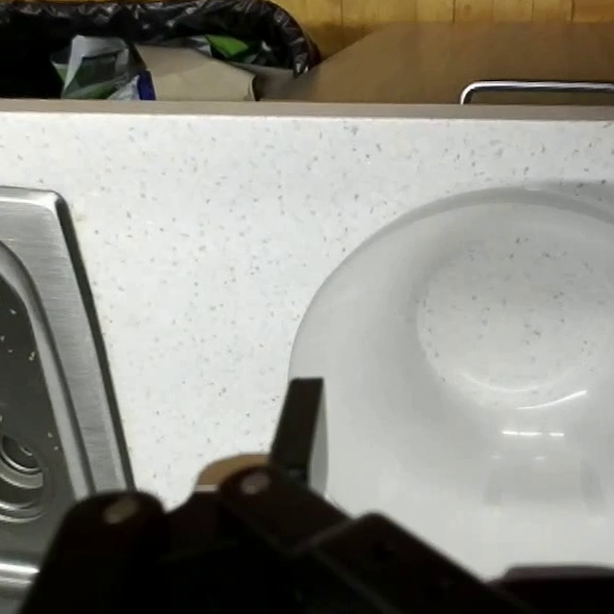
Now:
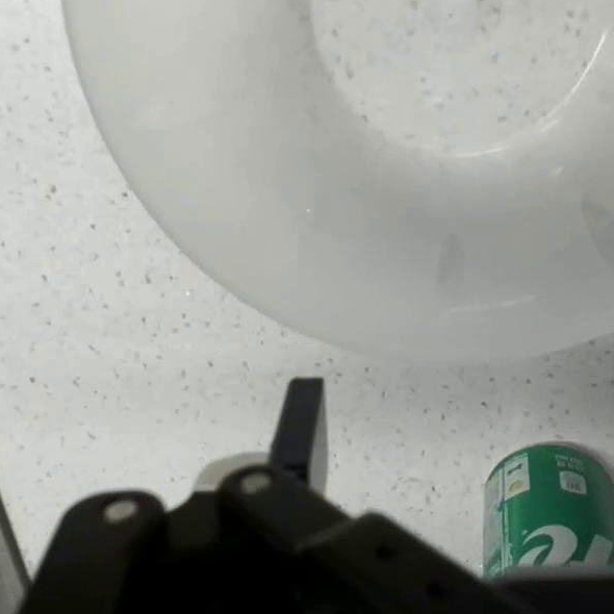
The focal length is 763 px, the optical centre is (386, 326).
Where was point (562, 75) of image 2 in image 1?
[576, 375]
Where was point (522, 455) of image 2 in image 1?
hidden
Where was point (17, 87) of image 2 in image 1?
[205, 323]
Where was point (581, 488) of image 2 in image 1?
out of view
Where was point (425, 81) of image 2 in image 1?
[485, 364]
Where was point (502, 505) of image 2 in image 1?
out of view
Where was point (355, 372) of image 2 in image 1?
hidden
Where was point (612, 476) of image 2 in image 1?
hidden
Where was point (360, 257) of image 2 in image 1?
[432, 491]
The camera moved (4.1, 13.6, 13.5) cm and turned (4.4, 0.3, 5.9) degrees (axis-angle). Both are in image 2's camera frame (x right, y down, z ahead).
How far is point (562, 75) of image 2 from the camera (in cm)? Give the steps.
Same point in image 1: (576, 375)
Lens distortion: small
Without the rotation = (576, 375) rotated by (-4.4, -0.3, -5.9) degrees = (580, 414)
Disparity in y = 414 - 75 = 339 px
Pixels from centre = 414 - 326 = 88 px
Depth = (focal length * move down - pixels from centre * move ahead) / disparity = (763 * 13.6 - 88 * 13.5) / 339 = (10376.8 - 1188) / 339 = 9188.8 / 339 = 27.1 cm
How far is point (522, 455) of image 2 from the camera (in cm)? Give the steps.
Same point in image 1: hidden, so can't triangulate
Depth ~ 32.5 cm
